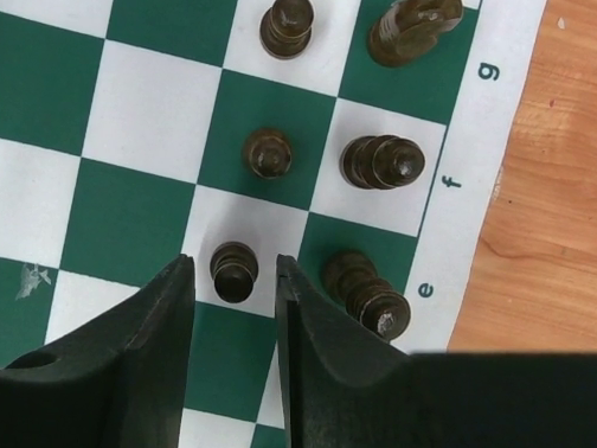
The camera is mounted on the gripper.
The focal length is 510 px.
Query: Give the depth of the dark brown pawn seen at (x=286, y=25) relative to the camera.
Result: Measured from the camera, the dark brown pawn seen at (x=286, y=25) is 133 millimetres away.
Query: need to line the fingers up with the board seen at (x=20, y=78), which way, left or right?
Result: Horizontally, the board seen at (x=20, y=78) is offset from the gripper to the left.
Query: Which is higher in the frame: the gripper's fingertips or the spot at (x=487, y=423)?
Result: The gripper's fingertips are higher in the frame.
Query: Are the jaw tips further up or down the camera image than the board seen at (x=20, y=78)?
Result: In the camera image, the jaw tips appear further down.
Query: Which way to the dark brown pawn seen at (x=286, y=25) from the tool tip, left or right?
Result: Compared with the jaws, the dark brown pawn seen at (x=286, y=25) is off to the right.
